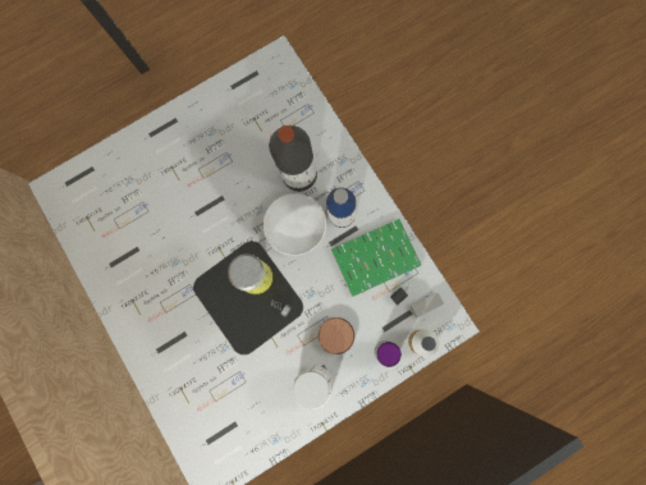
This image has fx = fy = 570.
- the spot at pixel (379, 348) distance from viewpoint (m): 1.22
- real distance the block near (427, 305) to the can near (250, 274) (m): 0.48
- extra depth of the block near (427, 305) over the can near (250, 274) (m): 0.29
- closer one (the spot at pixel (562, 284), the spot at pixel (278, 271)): spot at pixel (278, 271)
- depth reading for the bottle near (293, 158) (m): 1.17
